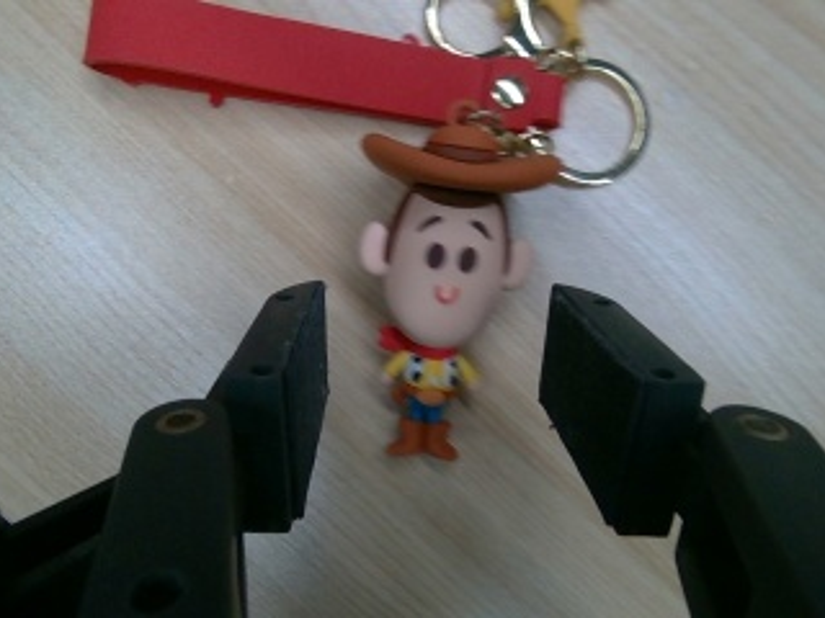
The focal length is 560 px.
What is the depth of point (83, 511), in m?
0.065
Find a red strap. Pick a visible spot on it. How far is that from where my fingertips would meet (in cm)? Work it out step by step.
Where the fingertips would meet: at (435, 341), depth ~ 11.2 cm
Red strap: at (220, 50), depth ~ 12.3 cm
Ahead = object depth - fingertip depth = 12.3 - 11.2 = 1.1 cm
Right of the fingertips ~ -4.6 cm
Down from the fingertips ~ -6.4 cm
Straight-line distance = sqrt(ahead**2 + right**2 + down**2) = sqrt(1.1**2 + (-4.6)**2 + (-6.4)**2) = 8.0 cm
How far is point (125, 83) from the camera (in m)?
0.133
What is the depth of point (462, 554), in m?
0.134
